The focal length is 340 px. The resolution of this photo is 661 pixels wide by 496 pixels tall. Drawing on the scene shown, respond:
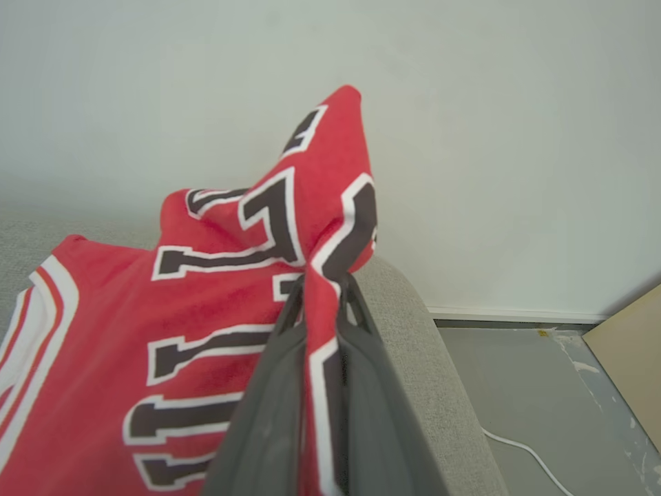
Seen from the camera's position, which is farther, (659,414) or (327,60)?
(659,414)

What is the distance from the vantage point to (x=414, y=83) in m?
0.35

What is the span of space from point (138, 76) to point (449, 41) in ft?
0.95

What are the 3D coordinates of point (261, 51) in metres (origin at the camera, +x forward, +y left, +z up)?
(0.317, 0.062, 0.177)

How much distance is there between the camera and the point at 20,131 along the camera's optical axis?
0.33 metres

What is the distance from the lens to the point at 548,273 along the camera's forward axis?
1.972ft

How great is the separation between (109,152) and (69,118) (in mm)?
43

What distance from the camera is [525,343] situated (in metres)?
0.72

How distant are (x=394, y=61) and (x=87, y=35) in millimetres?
269

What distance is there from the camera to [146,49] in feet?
0.99

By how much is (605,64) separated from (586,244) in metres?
0.30

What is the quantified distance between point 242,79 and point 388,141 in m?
0.17

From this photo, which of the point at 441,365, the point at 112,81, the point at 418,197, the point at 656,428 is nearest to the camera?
the point at 441,365

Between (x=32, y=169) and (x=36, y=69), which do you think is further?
(x=32, y=169)

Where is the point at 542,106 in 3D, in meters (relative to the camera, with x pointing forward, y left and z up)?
(0.388, -0.242, 0.161)

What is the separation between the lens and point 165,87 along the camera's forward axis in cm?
32.5

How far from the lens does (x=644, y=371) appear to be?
0.67 meters

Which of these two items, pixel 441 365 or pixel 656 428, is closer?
pixel 441 365

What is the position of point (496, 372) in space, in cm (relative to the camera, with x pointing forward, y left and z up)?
(65.9, -33.8, -25.2)

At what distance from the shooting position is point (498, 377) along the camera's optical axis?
65.3 centimetres

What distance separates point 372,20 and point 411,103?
87mm

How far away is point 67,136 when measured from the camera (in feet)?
1.11

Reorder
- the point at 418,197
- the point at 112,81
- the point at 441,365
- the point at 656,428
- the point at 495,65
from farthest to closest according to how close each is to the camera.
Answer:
the point at 656,428 > the point at 418,197 > the point at 495,65 > the point at 112,81 > the point at 441,365
